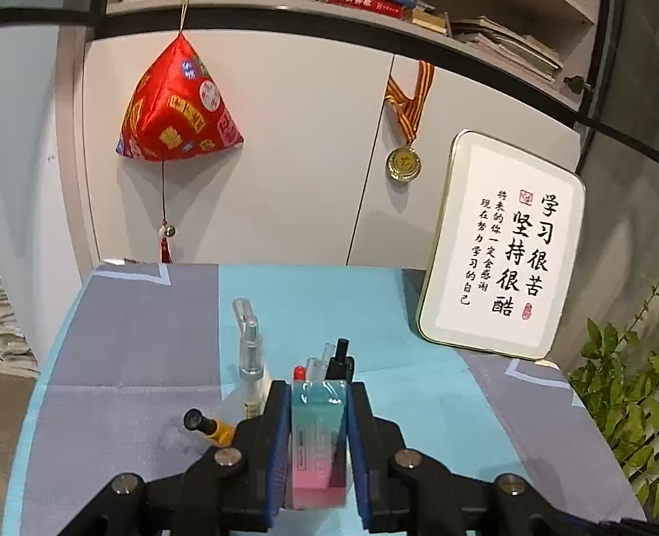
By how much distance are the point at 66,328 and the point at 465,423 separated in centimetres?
41.0

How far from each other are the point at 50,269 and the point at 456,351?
0.705m

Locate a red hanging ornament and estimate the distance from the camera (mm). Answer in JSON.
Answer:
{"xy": [179, 104], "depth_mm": 365}

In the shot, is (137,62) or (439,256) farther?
(137,62)

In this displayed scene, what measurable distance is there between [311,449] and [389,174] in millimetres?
579

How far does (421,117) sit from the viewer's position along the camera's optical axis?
0.564m

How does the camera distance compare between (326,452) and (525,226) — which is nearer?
(326,452)

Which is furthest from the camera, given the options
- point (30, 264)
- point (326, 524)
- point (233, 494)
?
point (30, 264)

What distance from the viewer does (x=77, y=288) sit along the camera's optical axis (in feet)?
1.758

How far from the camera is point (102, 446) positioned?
18.8 centimetres

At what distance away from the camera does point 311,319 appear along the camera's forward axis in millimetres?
360

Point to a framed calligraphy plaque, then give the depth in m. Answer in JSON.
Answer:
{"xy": [500, 255], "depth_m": 0.349}

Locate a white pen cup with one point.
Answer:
(296, 527)

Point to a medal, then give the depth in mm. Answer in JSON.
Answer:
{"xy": [403, 163], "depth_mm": 596}

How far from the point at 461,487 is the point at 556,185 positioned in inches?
15.64

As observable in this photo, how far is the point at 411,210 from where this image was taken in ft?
2.204

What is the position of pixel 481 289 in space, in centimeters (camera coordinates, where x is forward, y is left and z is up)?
(35.4, -16.9, -2.1)

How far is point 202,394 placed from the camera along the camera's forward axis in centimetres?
25.4

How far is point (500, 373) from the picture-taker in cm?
33.6

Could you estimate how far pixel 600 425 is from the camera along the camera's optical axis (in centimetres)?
45.5

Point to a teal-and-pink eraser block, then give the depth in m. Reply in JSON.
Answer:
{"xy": [318, 444], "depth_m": 0.104}

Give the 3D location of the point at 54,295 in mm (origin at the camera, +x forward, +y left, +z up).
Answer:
(531, 562, -39)
